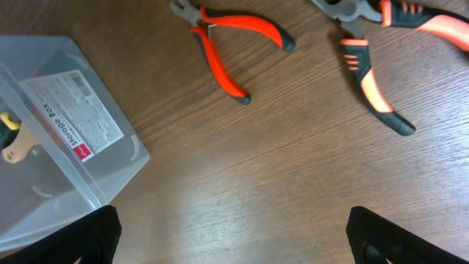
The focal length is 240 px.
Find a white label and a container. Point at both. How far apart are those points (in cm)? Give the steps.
White label: at (61, 94), depth ≈ 21.6 cm
Container: at (75, 169), depth ≈ 19.9 cm
Difference across the image ≈ 7.1 cm
Depth difference = 21.6 - 19.9 = 1.7 cm
Total distance = sqrt(difference across the image^2 + depth difference^2) = sqrt(7.1^2 + 1.7^2) = 7.3 cm
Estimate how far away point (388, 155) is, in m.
0.214
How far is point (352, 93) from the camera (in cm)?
20.1
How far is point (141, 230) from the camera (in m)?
0.377
